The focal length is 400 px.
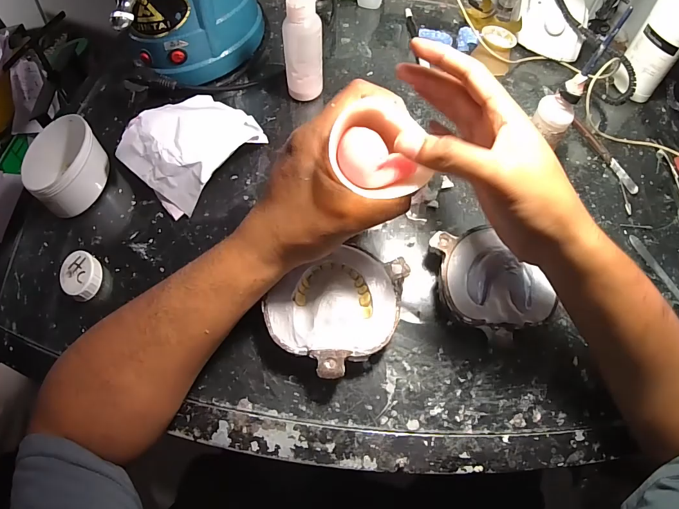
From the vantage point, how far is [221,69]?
397 mm

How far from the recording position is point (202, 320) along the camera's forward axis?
0.244 m

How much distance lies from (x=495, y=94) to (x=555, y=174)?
6.4 cm

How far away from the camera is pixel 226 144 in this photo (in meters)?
0.338

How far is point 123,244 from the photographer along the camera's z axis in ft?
1.110

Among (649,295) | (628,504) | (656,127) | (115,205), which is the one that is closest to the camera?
(649,295)

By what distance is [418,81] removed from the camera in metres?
0.262

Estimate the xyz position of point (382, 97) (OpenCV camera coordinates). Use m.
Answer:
(0.024, -0.095, 0.227)

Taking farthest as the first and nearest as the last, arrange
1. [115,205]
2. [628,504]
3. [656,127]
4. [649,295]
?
[656,127] > [115,205] > [628,504] > [649,295]

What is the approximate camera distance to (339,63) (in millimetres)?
428

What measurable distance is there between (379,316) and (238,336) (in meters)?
0.115

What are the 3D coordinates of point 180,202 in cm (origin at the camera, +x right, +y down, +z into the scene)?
(-14.7, -4.5, 34.2)

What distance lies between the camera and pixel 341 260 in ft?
0.993

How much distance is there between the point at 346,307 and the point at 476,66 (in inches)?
7.44

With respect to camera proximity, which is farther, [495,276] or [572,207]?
[495,276]

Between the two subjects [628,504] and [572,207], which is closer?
[572,207]

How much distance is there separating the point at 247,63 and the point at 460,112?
0.279 m

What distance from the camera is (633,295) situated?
0.638 feet

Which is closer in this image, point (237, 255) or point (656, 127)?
point (237, 255)

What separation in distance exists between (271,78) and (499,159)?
0.313 meters

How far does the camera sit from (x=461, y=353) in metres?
0.299

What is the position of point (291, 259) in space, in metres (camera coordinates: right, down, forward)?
(-0.031, 0.003, 0.256)

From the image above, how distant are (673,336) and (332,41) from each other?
47.1 cm
